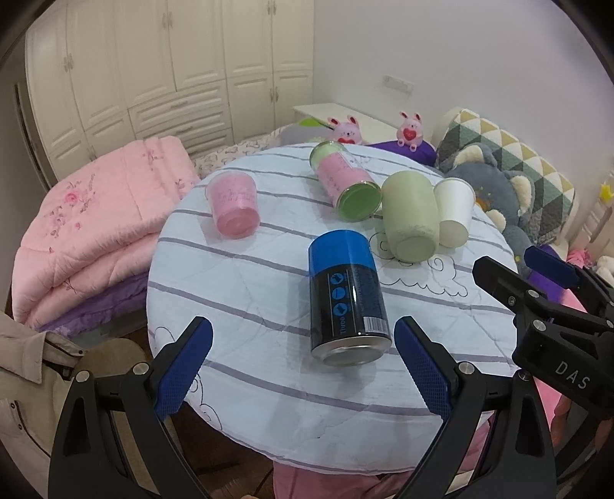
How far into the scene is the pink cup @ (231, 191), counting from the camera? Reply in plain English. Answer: The depth is 27.0 cm.
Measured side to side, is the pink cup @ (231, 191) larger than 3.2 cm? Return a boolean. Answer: true
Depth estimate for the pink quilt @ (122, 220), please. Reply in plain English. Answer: Approximately 57.8 cm.
